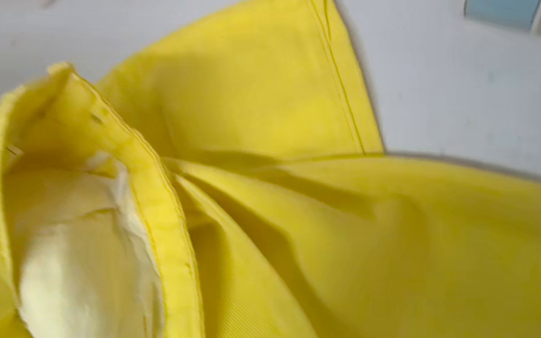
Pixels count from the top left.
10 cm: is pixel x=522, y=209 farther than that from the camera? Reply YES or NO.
YES.
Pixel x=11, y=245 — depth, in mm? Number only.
188
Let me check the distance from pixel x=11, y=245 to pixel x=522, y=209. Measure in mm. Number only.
253
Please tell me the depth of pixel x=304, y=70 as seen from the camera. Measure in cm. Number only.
28.3
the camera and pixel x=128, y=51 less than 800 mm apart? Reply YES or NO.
YES.
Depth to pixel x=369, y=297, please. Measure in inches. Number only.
8.4
